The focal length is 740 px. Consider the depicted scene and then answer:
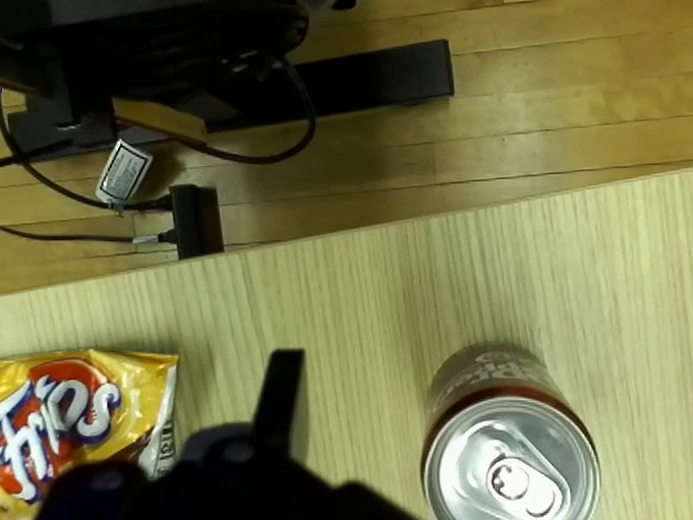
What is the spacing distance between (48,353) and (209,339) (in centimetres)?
7.8

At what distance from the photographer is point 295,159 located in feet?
3.52

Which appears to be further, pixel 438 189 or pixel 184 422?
pixel 438 189

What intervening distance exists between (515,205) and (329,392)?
0.392ft

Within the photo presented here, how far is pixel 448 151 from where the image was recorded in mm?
1037

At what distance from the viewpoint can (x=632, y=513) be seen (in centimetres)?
32.3

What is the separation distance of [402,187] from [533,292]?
73.5 centimetres

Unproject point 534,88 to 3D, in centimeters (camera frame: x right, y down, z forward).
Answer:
(25.7, -23.4, 101.5)

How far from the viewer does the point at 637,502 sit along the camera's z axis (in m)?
0.32

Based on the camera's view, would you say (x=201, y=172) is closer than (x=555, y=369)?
No

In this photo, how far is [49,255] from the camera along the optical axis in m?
1.15

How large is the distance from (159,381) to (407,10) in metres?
0.83

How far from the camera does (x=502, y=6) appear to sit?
101.8 centimetres

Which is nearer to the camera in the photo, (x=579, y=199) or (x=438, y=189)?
(x=579, y=199)

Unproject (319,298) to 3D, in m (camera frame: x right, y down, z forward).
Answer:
(-0.012, 0.018, 0.340)

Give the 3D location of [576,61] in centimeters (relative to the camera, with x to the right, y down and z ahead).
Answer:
(31.0, -26.7, 100.5)

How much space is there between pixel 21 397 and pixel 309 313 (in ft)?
0.45

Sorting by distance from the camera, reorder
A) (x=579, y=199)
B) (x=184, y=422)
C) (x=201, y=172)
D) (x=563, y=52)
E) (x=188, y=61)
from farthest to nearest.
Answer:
(x=201, y=172), (x=563, y=52), (x=188, y=61), (x=184, y=422), (x=579, y=199)

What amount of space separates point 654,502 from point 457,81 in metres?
0.79

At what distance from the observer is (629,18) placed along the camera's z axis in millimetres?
992

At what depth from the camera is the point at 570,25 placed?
100.5cm

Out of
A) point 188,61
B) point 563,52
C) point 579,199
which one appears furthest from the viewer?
point 563,52

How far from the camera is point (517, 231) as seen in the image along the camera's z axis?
0.33 metres
